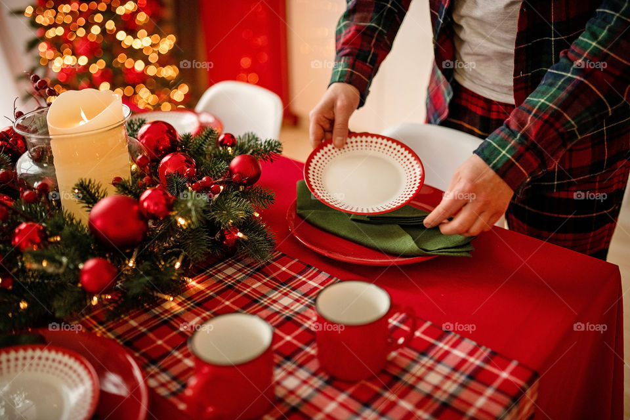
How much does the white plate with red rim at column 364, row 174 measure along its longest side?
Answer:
approx. 19.6 cm
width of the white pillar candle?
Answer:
approx. 10.2 cm
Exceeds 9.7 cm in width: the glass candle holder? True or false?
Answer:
true
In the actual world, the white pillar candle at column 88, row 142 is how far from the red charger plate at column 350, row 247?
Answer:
approx. 40.1 cm
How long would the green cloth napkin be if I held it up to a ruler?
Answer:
approx. 27.3 cm
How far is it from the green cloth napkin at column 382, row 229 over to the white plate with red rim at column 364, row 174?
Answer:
approx. 13.5 cm
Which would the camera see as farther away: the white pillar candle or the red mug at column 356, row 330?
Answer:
the white pillar candle
